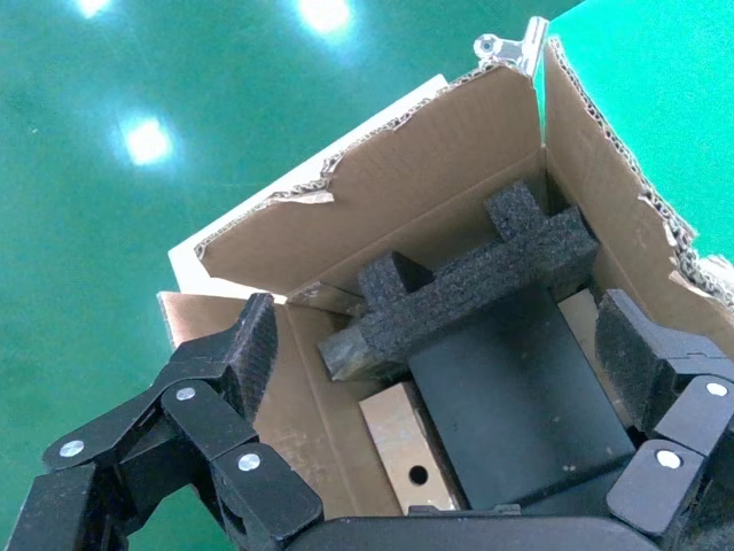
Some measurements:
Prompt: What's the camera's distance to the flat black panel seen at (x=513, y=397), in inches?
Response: Looks like 18.2 inches.

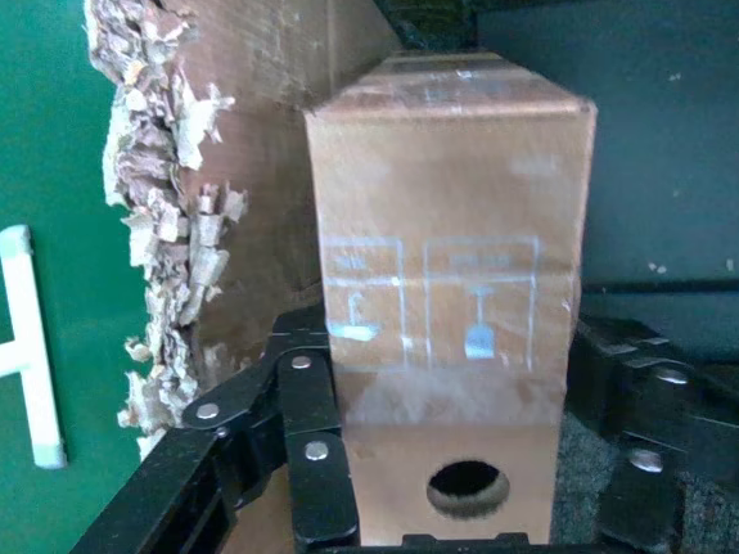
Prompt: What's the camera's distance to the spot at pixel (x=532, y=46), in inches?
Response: Looks like 12.6 inches.

